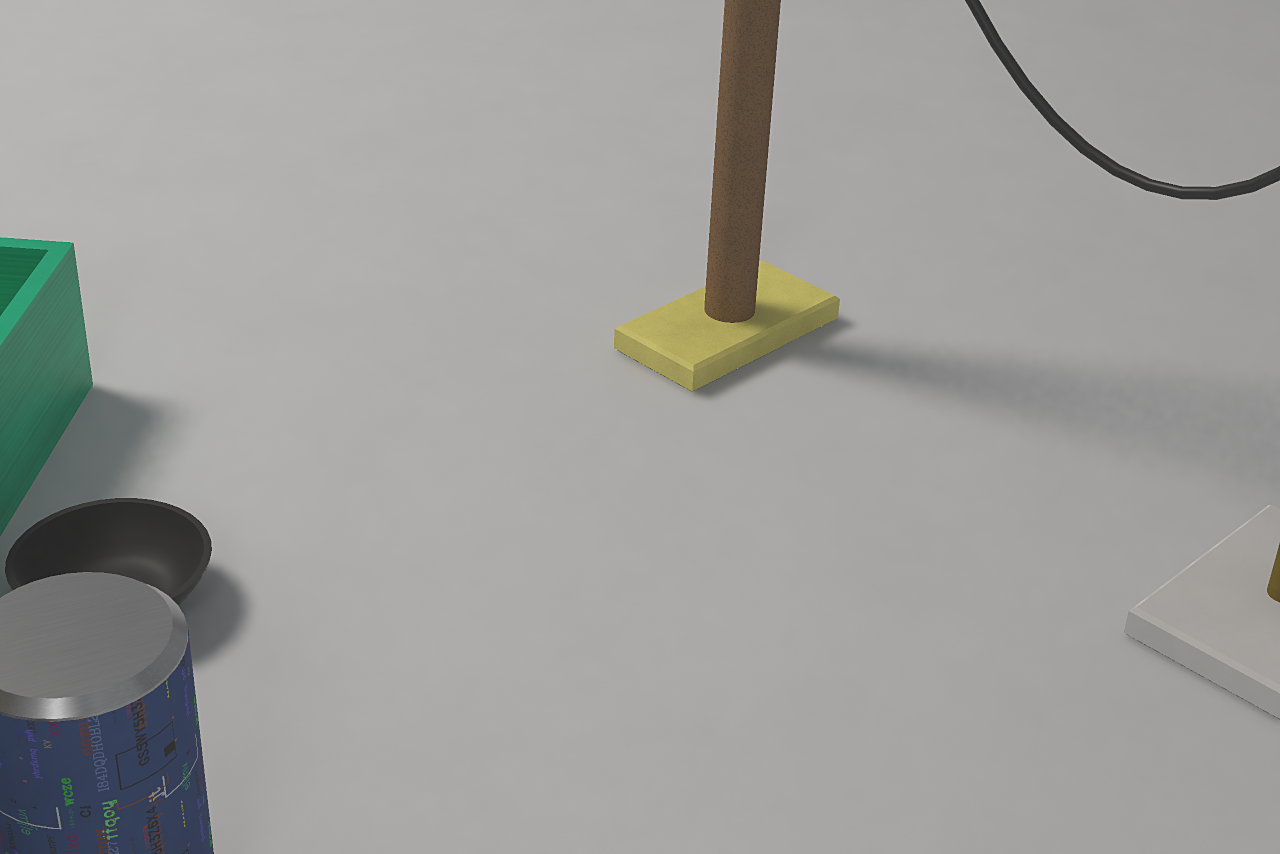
d(the bowl at (115, 545), the spot at (790, 251)): 41.9 cm
Distance (the spot at (802, 170), the spot at (51, 662)): 67.5 cm
the spot at (208, 742) distance from the spot at (1068, 450): 41.5 cm
the bowl at (115, 545) distance from viewpoint: 77.9 cm
farther one between the spot at (1180, 606) and the spot at (802, 170): The spot at (802, 170)
measured depth of the spot at (1068, 450): 88.2 cm
the spot at (208, 742) depth from viewpoint: 69.5 cm
nearer to lens (the spot at (51, 662) / the spot at (790, 251)): The spot at (51, 662)
